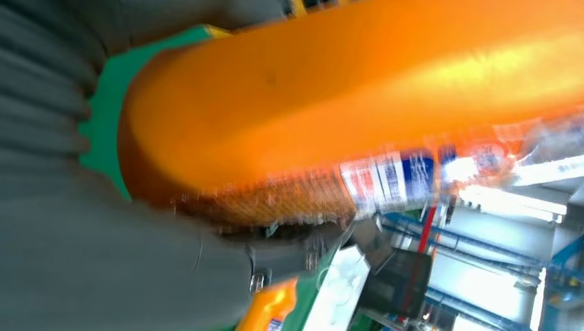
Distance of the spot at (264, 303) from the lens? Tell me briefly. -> Somewhere near 19.7 inches.
